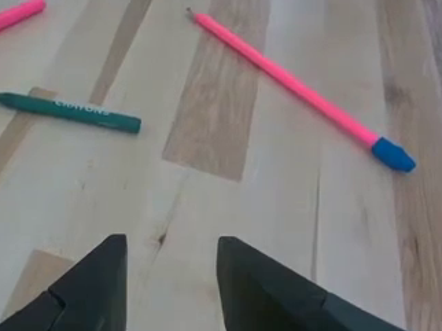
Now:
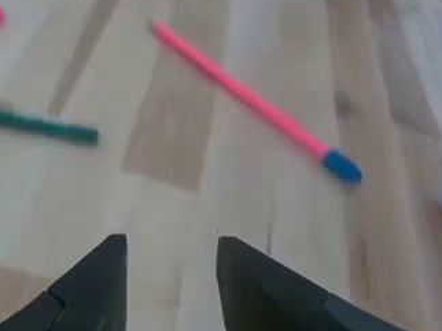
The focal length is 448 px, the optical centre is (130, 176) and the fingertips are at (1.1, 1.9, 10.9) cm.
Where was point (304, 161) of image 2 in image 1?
[352, 150]
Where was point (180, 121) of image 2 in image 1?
[222, 110]
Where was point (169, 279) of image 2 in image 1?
[211, 270]
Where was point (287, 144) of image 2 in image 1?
[333, 133]
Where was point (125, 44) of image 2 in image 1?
[165, 33]
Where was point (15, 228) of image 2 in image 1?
[59, 217]
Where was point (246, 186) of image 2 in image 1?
[290, 176]
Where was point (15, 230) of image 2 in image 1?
[59, 218]
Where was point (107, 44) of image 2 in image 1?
[147, 33]
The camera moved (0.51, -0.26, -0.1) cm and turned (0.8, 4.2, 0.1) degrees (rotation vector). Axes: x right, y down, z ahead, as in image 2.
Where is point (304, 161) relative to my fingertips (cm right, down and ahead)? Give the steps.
Same point in image 1: (352, 150)
Lens distortion: small
With the camera's turn undone = (352, 150) rotated by (-0.8, -4.2, -0.1) degrees = (312, 157)
Shift in x = 312 - 304 = 8 px, too small to triangulate
Depth by eye ~ 28.2 cm
Right of the camera = (x - centre x) * depth / focal length = (304 - 130) * 28.2 / 448 = 11.0 cm
Down from the camera = (y - centre y) * depth / focal length = (161 - 176) * 28.2 / 448 = -0.9 cm
From the fingertips = (right, down, depth) - fingertips = (11.0, -0.9, 28.2) - (1.1, 1.9, 10.9) = (9.9, -2.8, 17.3) cm
Between the fingers? no
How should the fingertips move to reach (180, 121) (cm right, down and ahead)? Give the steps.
Same point in image 1: (222, 110)
Lens distortion: small
With the camera's turn undone = (222, 110) rotated by (-0.8, -4.2, -0.1) degrees = (188, 117)
Shift in x = 188 - 180 = 8 px, too small to triangulate
Depth by eye ~ 28.4 cm
Right of the camera = (x - centre x) * depth / focal length = (180 - 130) * 28.4 / 448 = 3.2 cm
Down from the camera = (y - centre y) * depth / focal length = (121 - 176) * 28.4 / 448 = -3.5 cm
From the fingertips = (right, down, depth) - fingertips = (3.2, -3.5, 28.4) - (1.1, 1.9, 10.9) = (2.1, -5.4, 17.5) cm
Between the fingers? no
